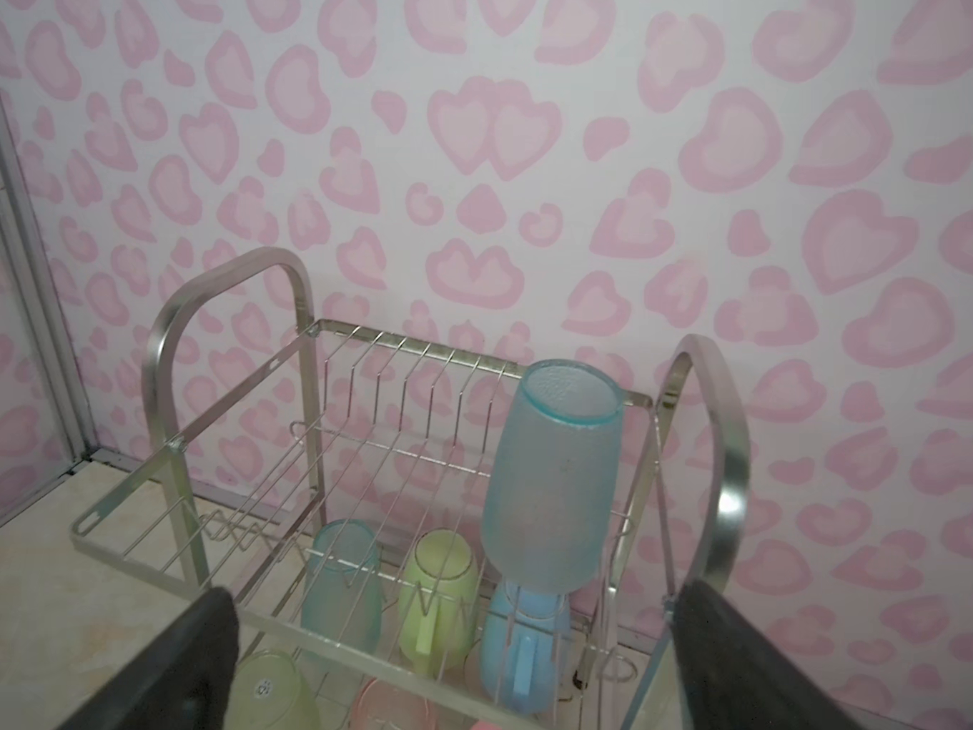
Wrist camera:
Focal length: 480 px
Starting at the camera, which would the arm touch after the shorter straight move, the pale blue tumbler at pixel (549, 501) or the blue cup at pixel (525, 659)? the pale blue tumbler
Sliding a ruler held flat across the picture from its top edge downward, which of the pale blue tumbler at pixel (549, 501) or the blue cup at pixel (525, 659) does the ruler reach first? the pale blue tumbler
